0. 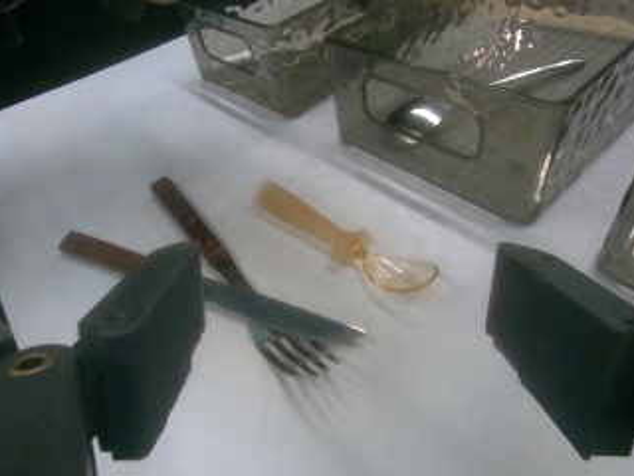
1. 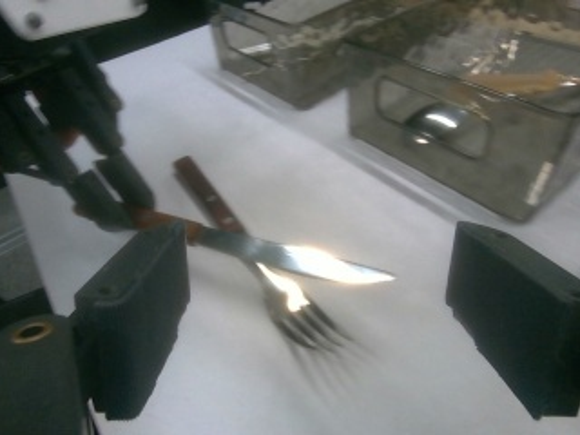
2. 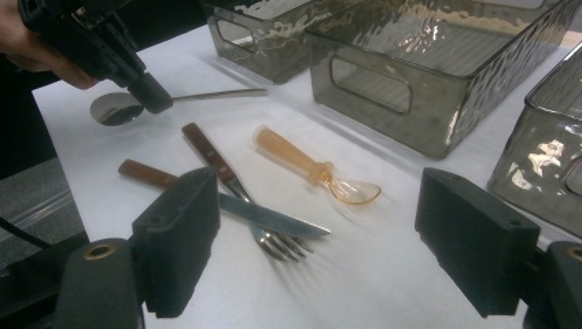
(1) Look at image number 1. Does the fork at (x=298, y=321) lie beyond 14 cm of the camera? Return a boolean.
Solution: True
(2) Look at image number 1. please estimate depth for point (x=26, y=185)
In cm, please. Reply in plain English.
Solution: Point (x=26, y=185) lies at roughly 32.0 cm from the camera.
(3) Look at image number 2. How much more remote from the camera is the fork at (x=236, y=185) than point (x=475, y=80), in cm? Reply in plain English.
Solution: The depth of the fork at (x=236, y=185) exceeds that of point (x=475, y=80) by 4.8 cm.
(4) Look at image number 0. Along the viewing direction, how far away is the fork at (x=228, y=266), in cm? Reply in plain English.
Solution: The photo places the fork at (x=228, y=266) at a depth of 24.5 cm.
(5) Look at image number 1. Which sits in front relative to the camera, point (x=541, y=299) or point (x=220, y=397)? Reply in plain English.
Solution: Of point (x=541, y=299) and point (x=220, y=397), the one in front from the camera's view is point (x=541, y=299).
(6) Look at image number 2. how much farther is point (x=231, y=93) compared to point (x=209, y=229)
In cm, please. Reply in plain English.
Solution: The distance from the camera to point (x=231, y=93) minus the distance to point (x=209, y=229) comes out to 27.1 cm.
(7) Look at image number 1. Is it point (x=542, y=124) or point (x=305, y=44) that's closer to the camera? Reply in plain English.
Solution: Between point (x=542, y=124) and point (x=305, y=44), the lens is nearest to point (x=542, y=124).
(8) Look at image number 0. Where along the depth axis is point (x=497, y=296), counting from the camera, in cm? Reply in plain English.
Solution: From where the picture was taken, point (x=497, y=296) is about 9.8 cm away.
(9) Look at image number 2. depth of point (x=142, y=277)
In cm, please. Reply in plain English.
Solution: Point (x=142, y=277) sits 6.3 cm from the camera.
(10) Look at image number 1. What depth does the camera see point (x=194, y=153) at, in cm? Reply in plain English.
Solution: Relative to the camera, point (x=194, y=153) sits at a depth of 32.7 cm.
